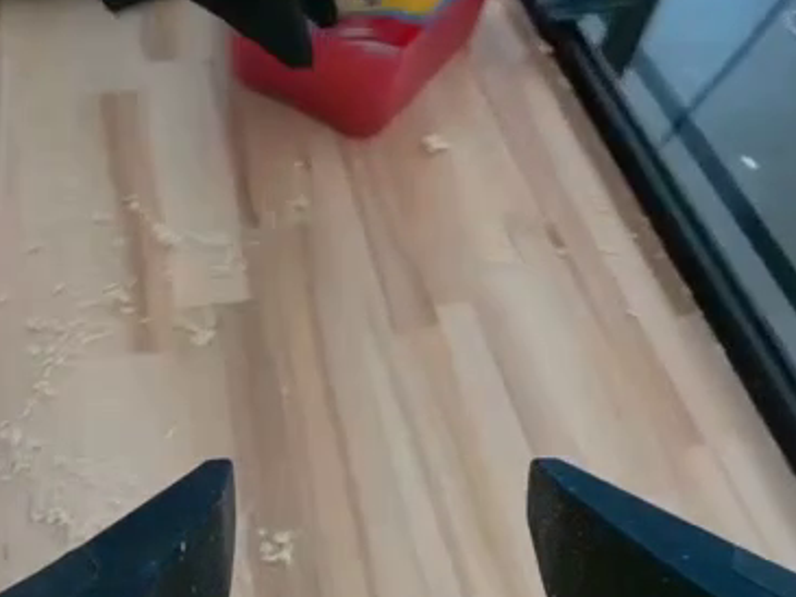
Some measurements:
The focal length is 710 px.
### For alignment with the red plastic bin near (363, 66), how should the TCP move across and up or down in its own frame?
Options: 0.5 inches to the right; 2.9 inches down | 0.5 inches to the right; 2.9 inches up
0.5 inches to the right; 2.9 inches up

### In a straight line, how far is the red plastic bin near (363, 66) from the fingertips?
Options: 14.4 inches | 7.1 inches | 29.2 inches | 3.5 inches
14.4 inches

